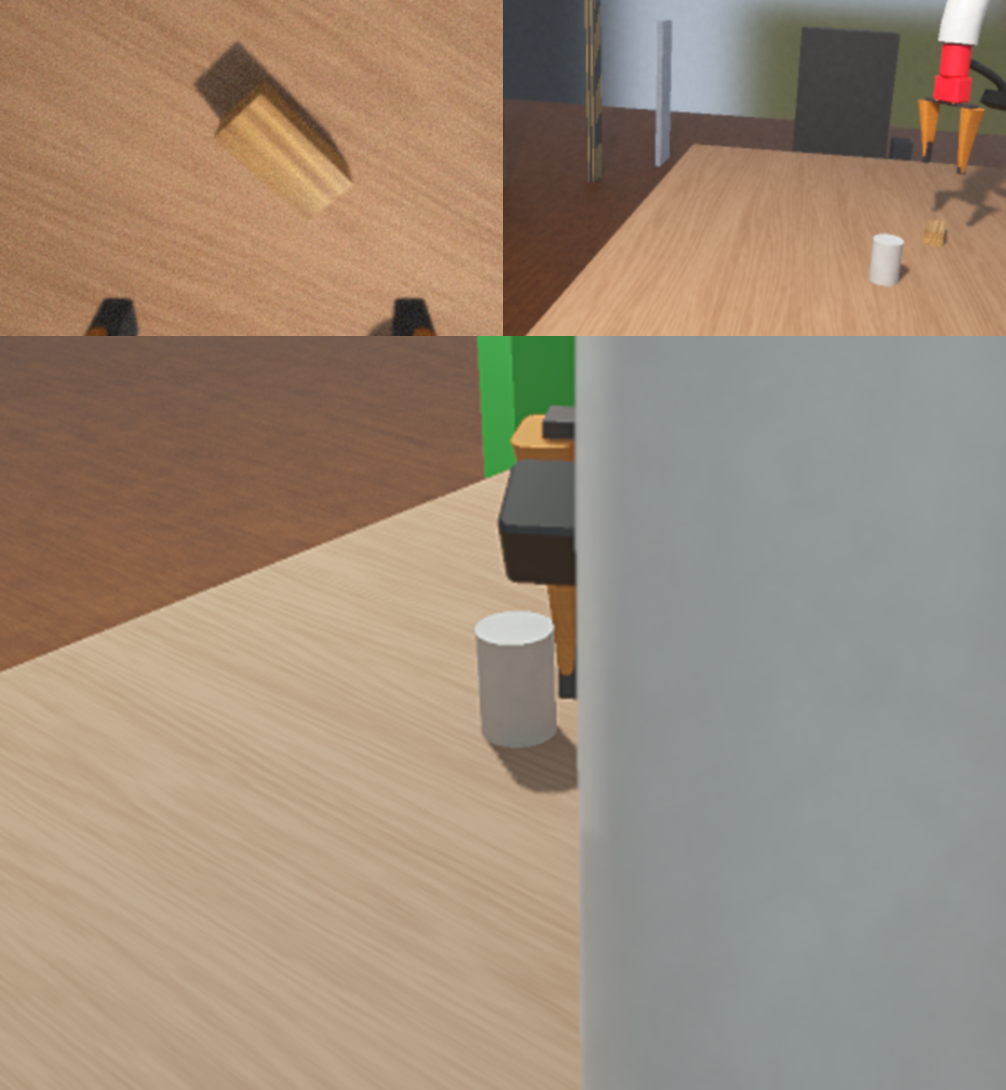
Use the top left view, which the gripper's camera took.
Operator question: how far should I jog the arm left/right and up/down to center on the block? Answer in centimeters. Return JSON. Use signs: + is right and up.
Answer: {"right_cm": 0.2, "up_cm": 0.2}
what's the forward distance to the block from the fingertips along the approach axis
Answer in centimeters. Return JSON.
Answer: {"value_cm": 9.3}
